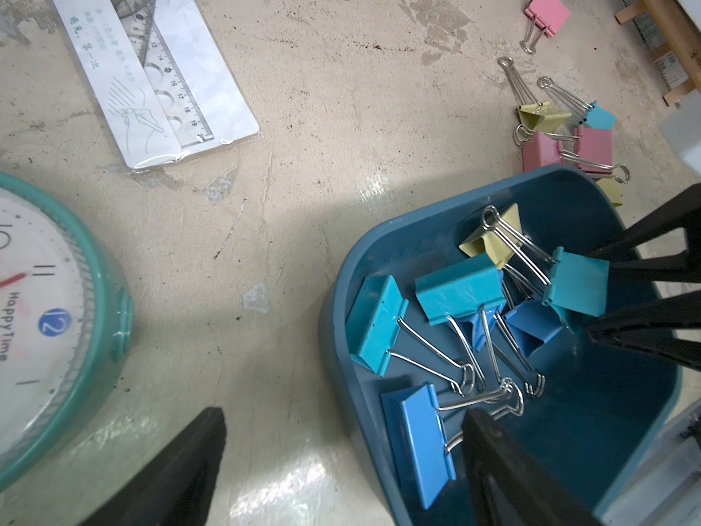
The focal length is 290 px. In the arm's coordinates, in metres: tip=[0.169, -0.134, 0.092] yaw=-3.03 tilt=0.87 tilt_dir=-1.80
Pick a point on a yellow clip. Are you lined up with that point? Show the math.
Yellow clip: at (540, 116)
Where the gripper would land, going straight down: (302, 401)
Offset right in the image ≈ 0.238 m
Offset up in the image ≈ 0.249 m
Image right, in the arm's axes = (cos(yaw), sin(yaw)) = (cos(-3.03), sin(-3.03)) = (-0.994, -0.111)
Image up, in the arm's axes = (-sin(yaw), cos(yaw)) = (0.111, -0.994)
Move = offset right × image right + offset up × image up = 0.238 × (-0.994, -0.111) + 0.249 × (0.111, -0.994) = (-0.209, -0.274) m
Goal = tip + move = (0.169, -0.134) + (-0.209, -0.274) = (-0.040, -0.408) m
Length of the move = √((-0.209)² + (-0.274)²) = 0.345 m
Lined up (within 0.02 m)? 0.345 ≥ 0.02, so no
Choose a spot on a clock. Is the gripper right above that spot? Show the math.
Clock: at (7, 296)
Where the gripper would land, going straight down: (302, 401)
Offset right in the image ≈ -0.117 m
Offset up in the image ≈ 0.039 m
Image right, in the arm's axes = (cos(yaw), sin(yaw)) = (cos(-3.03), sin(-3.03)) = (-0.994, -0.111)
Image up, in the arm's axes = (-sin(yaw), cos(yaw)) = (0.111, -0.994)
Move = offset right × image right + offset up × image up = -0.117 × (-0.994, -0.111) + 0.039 × (0.111, -0.994) = (0.121, -0.026) m
Goal = tip + move = (0.169, -0.134) + (0.121, -0.026) = (0.290, -0.160) m
Length of the move = √(0.121² + (-0.026)²) = 0.124 m
Lined up (within 0.02 m)? 0.124 ≥ 0.02, so no
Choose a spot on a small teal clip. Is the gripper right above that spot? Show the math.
Small teal clip: at (600, 118)
Where the gripper would land, going straight down: (302, 401)
Offset right in the image ≈ 0.320 m
Offset up in the image ≈ 0.262 m
Image right, in the arm's axes = (cos(yaw), sin(yaw)) = (cos(-3.03), sin(-3.03)) = (-0.994, -0.111)
Image up, in the arm's axes = (-sin(yaw), cos(yaw)) = (0.111, -0.994)
Move = offset right × image right + offset up × image up = 0.320 × (-0.994, -0.111) + 0.262 × (0.111, -0.994) = (-0.289, -0.296) m
Goal = tip + move = (0.169, -0.134) + (-0.289, -0.296) = (-0.120, -0.430) m
Length of the move = √((-0.289)² + (-0.296)²) = 0.414 m
Lined up (within 0.02 m)? 0.414 ≥ 0.02, so no
